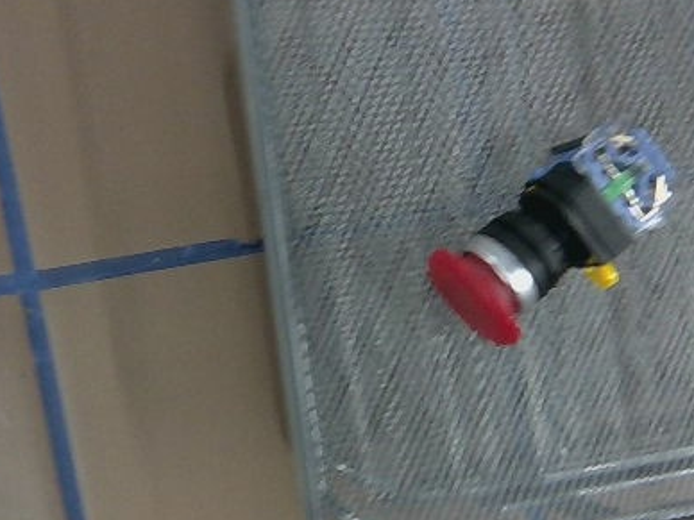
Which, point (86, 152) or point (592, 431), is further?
point (592, 431)

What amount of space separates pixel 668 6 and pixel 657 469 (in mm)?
250

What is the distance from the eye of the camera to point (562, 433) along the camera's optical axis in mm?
453

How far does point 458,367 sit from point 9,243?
0.241 metres

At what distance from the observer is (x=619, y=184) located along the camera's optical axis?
41.0 cm

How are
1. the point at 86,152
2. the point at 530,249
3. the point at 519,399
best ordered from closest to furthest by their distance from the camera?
the point at 530,249
the point at 86,152
the point at 519,399

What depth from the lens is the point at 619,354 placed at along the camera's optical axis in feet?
1.503

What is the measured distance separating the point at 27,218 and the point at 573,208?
0.268 meters

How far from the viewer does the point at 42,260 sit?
0.418 m

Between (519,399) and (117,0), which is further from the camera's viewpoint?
(519,399)

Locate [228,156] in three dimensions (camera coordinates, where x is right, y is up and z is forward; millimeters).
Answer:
(-62, 53, 431)

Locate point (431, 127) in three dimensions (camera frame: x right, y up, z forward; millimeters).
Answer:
(44, 69, 442)

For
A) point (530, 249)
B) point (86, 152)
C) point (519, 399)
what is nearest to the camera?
point (530, 249)

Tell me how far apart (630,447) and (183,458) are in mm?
243

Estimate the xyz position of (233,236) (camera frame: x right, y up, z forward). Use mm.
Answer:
(-59, 12, 432)

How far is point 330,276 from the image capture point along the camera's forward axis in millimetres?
435

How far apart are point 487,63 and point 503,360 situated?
0.157m

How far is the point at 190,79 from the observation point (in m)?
0.428

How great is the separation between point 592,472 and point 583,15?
0.246 m

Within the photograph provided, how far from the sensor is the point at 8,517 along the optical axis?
1.365 feet

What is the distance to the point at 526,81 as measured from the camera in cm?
44.9

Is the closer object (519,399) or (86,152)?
(86,152)

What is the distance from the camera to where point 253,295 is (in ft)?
1.423
